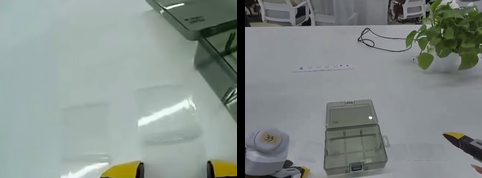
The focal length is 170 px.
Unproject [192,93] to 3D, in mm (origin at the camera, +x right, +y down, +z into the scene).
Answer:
(70, 5, 145)

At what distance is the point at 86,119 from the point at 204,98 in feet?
0.38

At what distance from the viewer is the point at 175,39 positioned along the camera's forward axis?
185 mm

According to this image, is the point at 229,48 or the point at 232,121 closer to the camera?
the point at 232,121

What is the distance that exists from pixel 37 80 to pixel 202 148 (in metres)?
0.21

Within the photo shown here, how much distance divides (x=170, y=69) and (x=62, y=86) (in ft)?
0.41

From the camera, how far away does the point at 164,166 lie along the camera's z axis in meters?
0.12

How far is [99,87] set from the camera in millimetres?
174

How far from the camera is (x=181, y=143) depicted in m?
0.13

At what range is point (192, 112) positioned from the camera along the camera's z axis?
0.14 metres

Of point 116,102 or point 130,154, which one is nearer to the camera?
point 130,154

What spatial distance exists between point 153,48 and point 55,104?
0.13 meters

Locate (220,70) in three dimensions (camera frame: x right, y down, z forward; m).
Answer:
(0.081, -0.015, 0.113)

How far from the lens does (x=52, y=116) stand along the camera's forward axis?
170mm

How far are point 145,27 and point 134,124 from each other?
0.430 ft

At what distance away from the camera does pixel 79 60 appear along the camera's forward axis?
0.20m

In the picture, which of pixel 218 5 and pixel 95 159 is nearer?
pixel 95 159

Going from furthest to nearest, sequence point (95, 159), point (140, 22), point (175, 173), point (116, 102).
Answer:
point (140, 22)
point (116, 102)
point (95, 159)
point (175, 173)

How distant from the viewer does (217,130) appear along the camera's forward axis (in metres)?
0.12

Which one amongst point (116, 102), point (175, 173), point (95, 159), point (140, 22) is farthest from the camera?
point (140, 22)

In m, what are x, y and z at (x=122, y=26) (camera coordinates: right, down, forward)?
(0.002, -0.086, 0.217)

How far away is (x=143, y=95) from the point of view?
157mm

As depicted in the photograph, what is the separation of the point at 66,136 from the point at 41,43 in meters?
0.17
